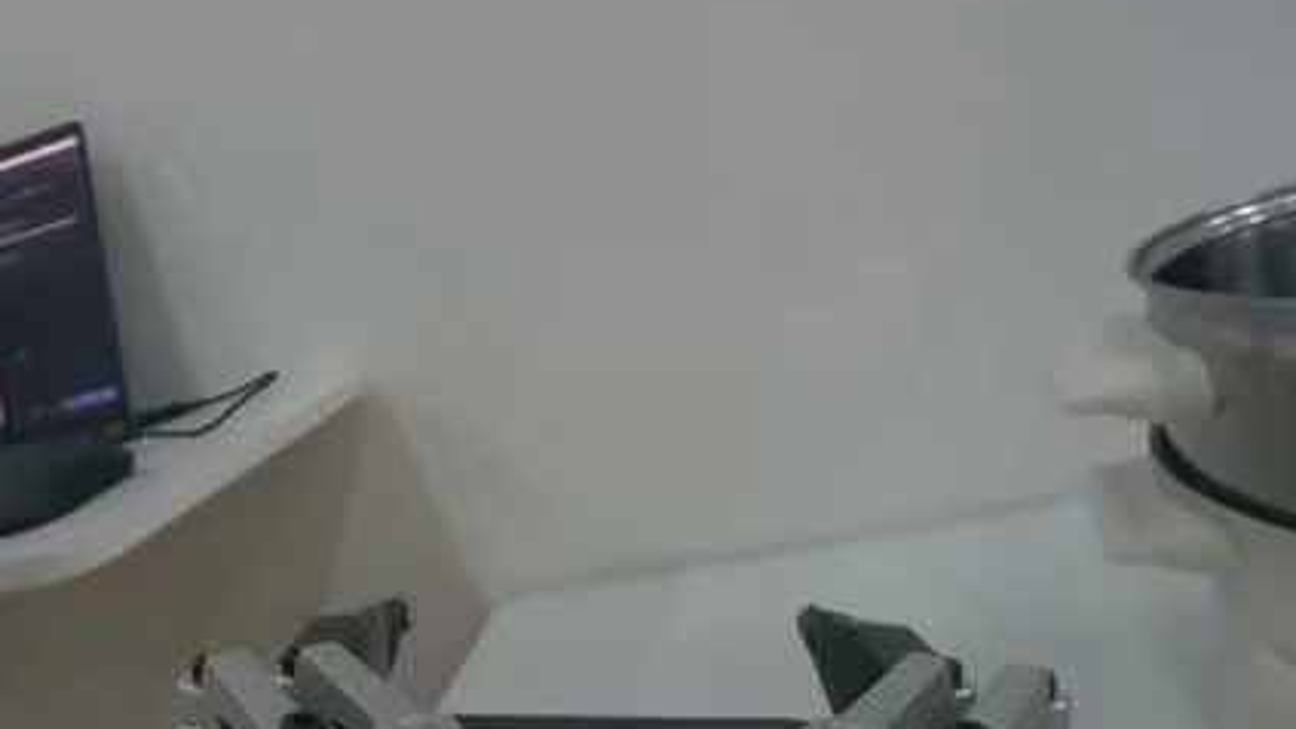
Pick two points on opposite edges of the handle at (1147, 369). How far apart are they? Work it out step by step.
True size ≈ 4.8 cm
Opposite edges: (1066, 360), (1209, 376)
Size in the image = √((1209 − 1066)² + (376 − 360)²) = 144 px
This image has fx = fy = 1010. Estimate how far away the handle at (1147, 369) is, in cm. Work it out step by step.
Depth = focal length × true size / size in the image = 1010 × 4.8 / 144 = 33.7 cm
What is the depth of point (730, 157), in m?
0.719
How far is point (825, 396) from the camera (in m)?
0.733
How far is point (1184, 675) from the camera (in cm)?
48.7
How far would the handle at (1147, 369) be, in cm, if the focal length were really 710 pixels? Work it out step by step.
Depth = focal length × true size / size in the image = 710 × 4.8 / 144 = 23.7 cm
